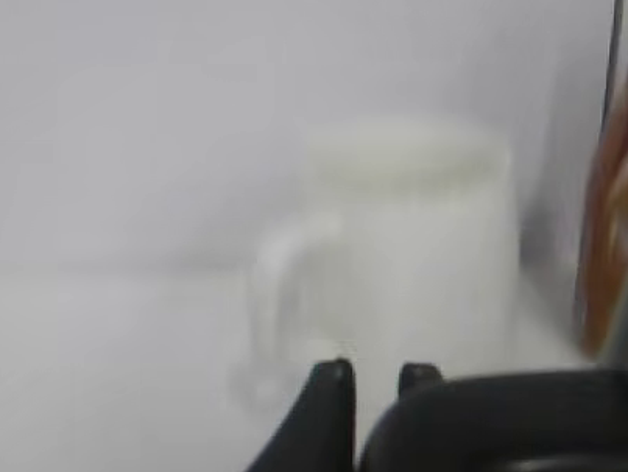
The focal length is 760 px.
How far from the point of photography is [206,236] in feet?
1.31

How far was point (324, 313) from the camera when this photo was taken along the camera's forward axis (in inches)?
11.09

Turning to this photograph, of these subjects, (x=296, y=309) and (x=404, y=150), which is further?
(x=404, y=150)

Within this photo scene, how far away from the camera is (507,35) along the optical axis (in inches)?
13.86

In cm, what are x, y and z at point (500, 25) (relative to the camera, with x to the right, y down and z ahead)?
(8.7, -9.8, 35.0)

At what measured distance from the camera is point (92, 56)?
0.36 m

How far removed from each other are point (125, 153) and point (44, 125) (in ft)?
0.13

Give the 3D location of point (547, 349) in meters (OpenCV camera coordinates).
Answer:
(0.099, 0.048, 0.323)

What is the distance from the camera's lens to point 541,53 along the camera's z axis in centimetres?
35.5

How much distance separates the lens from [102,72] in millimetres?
361

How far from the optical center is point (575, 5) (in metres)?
0.34

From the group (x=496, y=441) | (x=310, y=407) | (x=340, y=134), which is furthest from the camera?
(x=340, y=134)

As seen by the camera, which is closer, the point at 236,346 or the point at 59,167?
the point at 236,346

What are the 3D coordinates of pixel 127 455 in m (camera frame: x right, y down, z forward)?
(-0.066, 0.078, 0.281)

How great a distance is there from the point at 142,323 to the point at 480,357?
0.16 meters

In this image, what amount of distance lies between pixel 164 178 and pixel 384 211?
0.16 m

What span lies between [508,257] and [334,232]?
0.232ft

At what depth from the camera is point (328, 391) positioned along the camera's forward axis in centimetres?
10.5

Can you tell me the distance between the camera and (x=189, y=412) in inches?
11.85

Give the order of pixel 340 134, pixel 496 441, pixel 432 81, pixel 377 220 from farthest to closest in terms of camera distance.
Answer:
pixel 432 81 → pixel 340 134 → pixel 377 220 → pixel 496 441

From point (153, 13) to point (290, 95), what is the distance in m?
0.07

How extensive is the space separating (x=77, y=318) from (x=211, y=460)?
12.4 cm
